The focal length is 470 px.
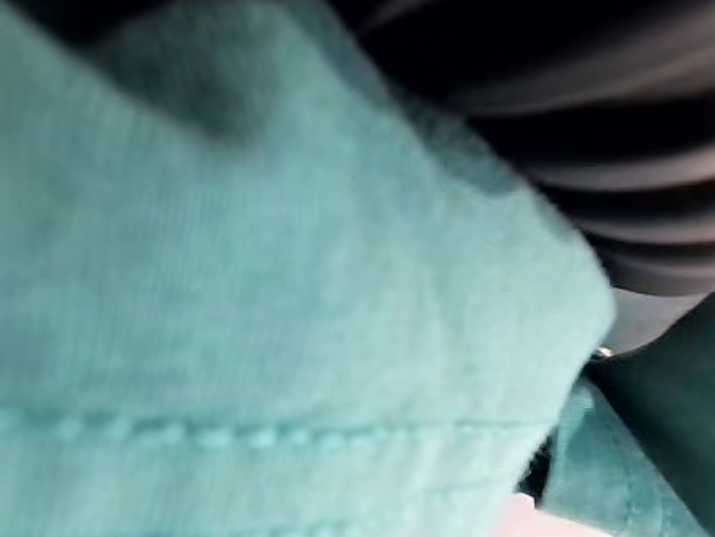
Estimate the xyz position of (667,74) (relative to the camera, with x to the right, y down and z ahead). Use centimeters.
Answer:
(4.1, -2.6, 6.4)

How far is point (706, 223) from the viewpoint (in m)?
0.076

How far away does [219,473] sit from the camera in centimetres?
6.4

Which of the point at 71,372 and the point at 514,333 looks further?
the point at 514,333

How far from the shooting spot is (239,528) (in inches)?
2.63

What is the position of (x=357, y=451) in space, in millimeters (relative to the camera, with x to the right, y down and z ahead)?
(0, 25, 63)

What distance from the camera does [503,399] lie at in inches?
3.06

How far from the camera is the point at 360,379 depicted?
2.37 inches

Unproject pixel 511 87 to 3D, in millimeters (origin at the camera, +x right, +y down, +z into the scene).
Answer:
(23, -27, 72)

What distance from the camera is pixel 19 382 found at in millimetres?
44

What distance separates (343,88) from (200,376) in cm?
4.0

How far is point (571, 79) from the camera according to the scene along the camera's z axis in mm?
68

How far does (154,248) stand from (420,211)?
1.27 inches

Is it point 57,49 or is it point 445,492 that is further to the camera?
point 445,492

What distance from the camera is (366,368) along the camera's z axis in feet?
0.197

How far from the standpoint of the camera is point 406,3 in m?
0.070

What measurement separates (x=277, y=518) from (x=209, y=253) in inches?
1.61

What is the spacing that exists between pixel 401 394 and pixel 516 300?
2.4cm

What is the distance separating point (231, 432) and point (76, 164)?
0.124ft

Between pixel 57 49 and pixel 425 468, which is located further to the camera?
pixel 425 468
